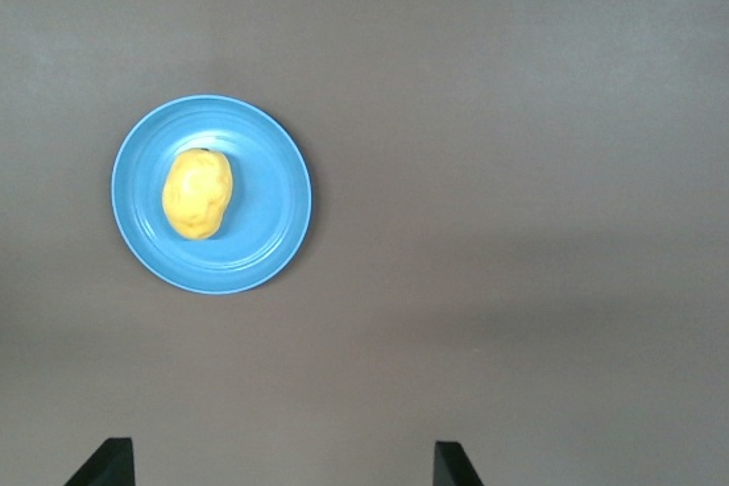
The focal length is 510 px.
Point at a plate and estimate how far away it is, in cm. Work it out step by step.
Position in the image: (259, 237)
Edge pixels: (112, 194), (310, 194)
Apparent size = 310 - 112 = 198 px
True size ≈ 20.1 cm
Depth = focal length · true size / apparent size = 510 · 20.1 / 198 = 51.8 cm
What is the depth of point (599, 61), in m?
0.502
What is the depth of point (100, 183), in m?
0.530
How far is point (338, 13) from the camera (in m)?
0.490
